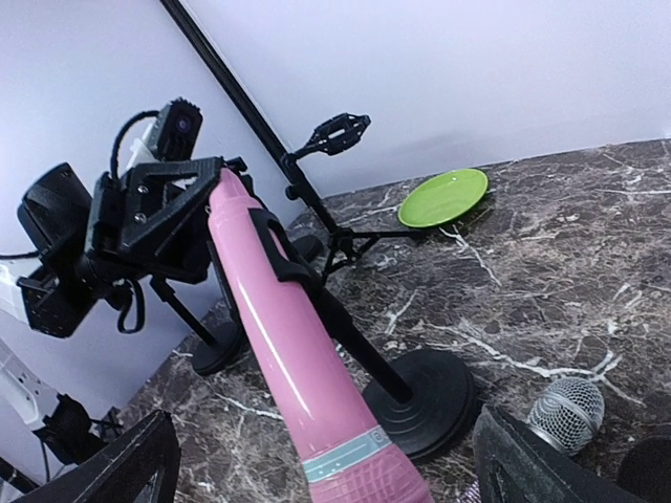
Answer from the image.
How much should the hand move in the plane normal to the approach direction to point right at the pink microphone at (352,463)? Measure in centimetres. Aligning the claw with the pink microphone at (352,463) in the gripper's frame takes 0.9 centimetres to the right and 3.3 centimetres down.
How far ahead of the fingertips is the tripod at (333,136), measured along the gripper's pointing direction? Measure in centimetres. Along the tool axis, the tripod at (333,136) sits beyond the tool tip by 44.1 centimetres.
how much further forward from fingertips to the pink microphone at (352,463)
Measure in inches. Along the gripper's pointing direction, the pink microphone at (352,463) lies ahead of the fingertips by 0.4 inches.
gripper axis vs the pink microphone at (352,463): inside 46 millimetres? Yes
